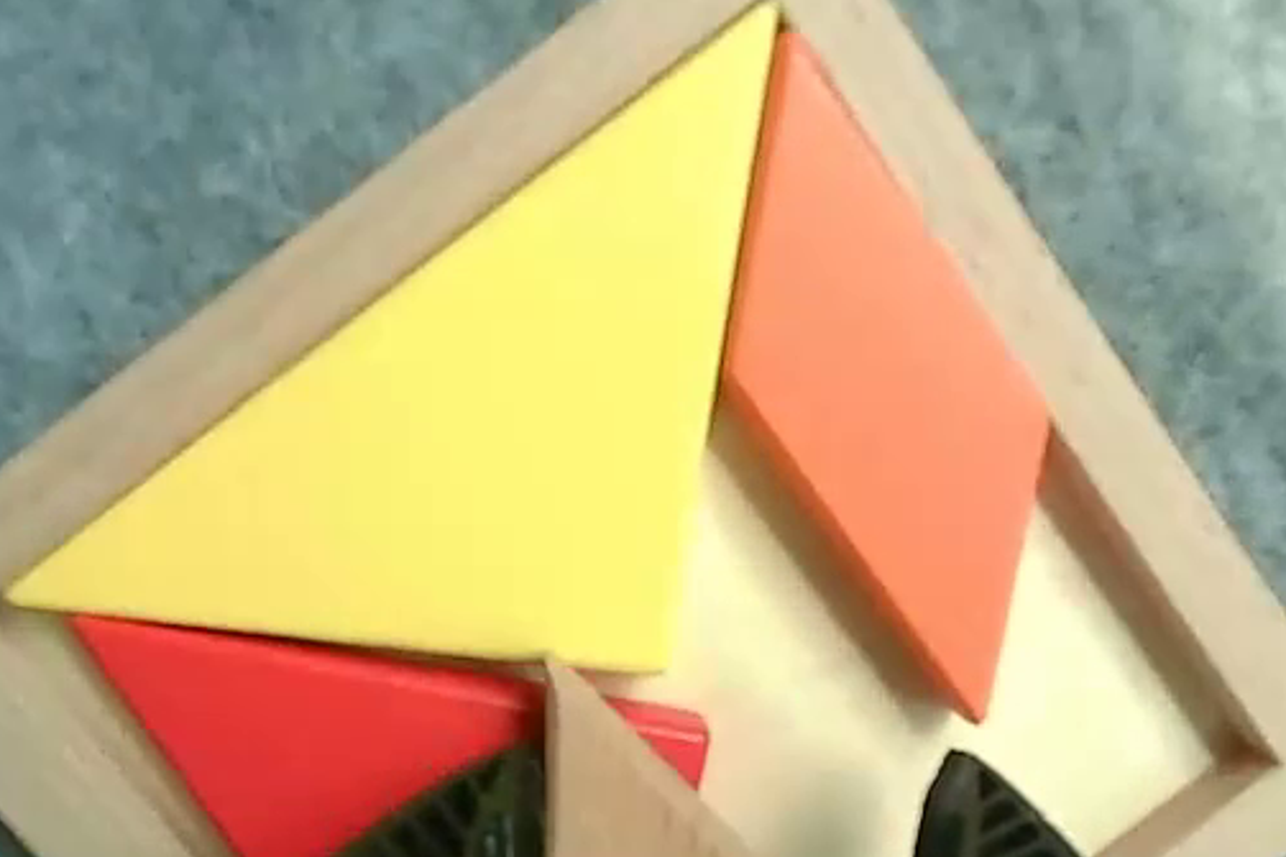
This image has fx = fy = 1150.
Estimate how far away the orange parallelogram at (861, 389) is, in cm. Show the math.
Physical size ≈ 2.7 cm
Endpoints: (767, 454), (982, 307)
Size in pixels = sqrt((982 - 767)^2 + (454 - 307)^2) = 260 px
Distance = focal length * physical size / size in pixels = 1150 * 2.7 / 260 = 11.9 cm
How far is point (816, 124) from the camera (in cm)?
11.7
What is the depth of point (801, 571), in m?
0.131
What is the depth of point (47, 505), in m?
0.116
